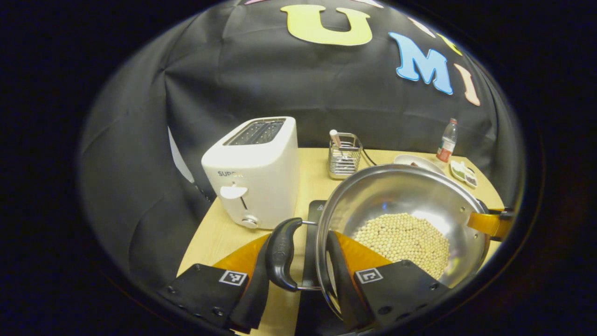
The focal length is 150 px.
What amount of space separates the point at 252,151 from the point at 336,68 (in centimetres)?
42.0

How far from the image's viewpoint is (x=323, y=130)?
0.499 m

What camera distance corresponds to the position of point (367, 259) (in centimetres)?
7.5

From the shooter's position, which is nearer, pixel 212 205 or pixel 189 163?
pixel 212 205

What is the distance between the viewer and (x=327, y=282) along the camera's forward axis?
2.92 inches

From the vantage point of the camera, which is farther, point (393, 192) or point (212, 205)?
point (212, 205)

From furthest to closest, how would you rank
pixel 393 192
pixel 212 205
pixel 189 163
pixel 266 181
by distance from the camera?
pixel 189 163, pixel 212 205, pixel 393 192, pixel 266 181

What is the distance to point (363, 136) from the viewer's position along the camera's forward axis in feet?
1.637

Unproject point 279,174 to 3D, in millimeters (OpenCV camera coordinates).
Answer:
(-23, 5, 181)

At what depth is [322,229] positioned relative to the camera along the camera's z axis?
12.5 centimetres

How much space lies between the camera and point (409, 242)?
152 millimetres

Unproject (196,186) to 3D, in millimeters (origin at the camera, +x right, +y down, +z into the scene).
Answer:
(-486, 85, 588)

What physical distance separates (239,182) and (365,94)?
0.476 meters

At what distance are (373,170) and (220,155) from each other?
0.688ft

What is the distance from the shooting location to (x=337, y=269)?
0.072 meters

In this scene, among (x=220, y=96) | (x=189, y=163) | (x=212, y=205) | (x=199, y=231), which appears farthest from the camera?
(x=189, y=163)

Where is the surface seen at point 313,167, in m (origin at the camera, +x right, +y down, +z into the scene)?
(0.046, -0.010, 0.439)

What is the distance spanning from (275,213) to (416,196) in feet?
0.804

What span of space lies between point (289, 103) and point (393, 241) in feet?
1.603

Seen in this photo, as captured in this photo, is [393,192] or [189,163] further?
[189,163]

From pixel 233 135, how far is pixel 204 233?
0.237 m

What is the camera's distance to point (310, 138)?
523 mm

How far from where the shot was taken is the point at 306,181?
0.385 meters
